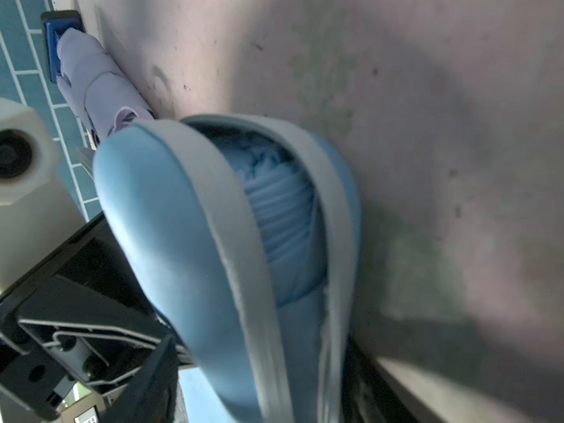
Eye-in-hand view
Reading the image line by line, starting at the top like a page of text, which of the lilac umbrella at [101, 80] or the light blue umbrella at [280, 208] comes later?
the light blue umbrella
Of the two ends of the x-interval covering the lilac umbrella at [101, 80] and the light blue umbrella at [280, 208], which, left or right, is set by the light blue umbrella at [280, 208]?
right
If objects were handed over in order from the top of the image to the bottom, which of the lilac umbrella at [101, 80] or the light blue umbrella at [280, 208] would be handed over last?
the light blue umbrella
If the arm drove the camera straight at either of the light blue umbrella at [280, 208] or the lilac umbrella at [101, 80] at the same speed, which would leave less time to stop before impact?
the light blue umbrella
If a cursor that belongs on the light blue umbrella at [280, 208] sat on the lilac umbrella at [101, 80] instead, which way would it be off, right or left?
left
